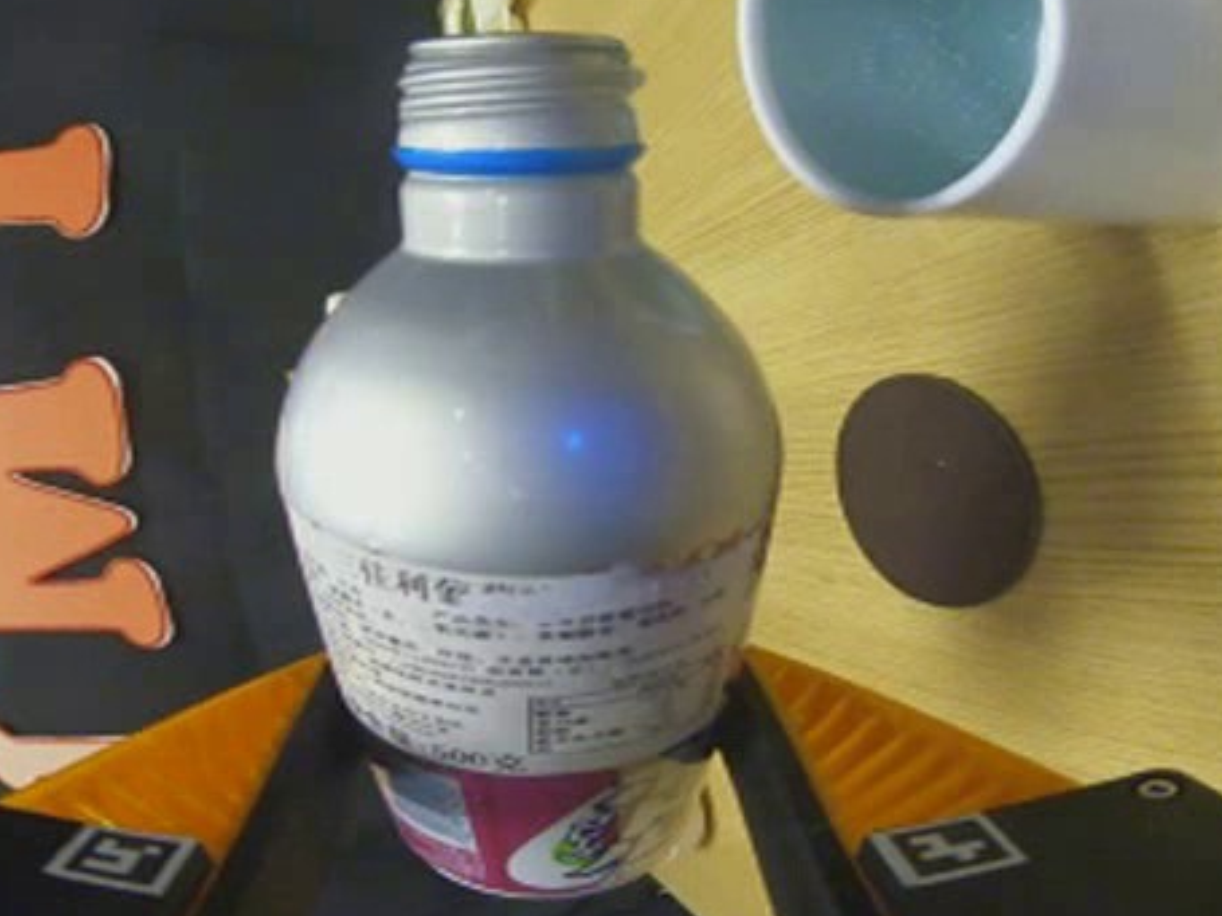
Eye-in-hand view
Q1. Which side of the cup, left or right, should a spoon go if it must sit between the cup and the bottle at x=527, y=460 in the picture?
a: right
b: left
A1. b

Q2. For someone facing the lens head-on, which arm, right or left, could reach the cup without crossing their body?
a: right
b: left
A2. b

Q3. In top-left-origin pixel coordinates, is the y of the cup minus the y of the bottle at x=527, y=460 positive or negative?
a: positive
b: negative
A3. b

